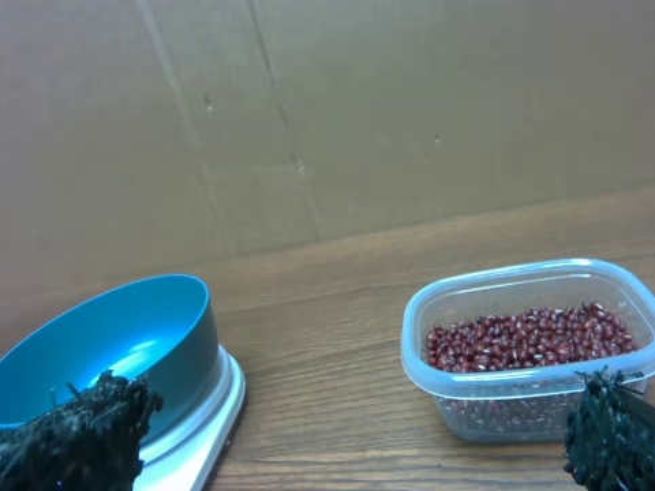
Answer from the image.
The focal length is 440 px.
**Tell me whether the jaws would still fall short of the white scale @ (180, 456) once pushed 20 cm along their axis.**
No

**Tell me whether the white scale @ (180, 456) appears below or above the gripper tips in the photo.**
Below

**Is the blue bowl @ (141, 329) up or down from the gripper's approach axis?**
down

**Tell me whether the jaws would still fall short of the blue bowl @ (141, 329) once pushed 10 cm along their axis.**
Yes

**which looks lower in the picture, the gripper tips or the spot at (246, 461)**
The spot at (246, 461)

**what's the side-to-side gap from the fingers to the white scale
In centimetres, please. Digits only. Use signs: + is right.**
-13.3

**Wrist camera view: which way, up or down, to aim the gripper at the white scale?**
down

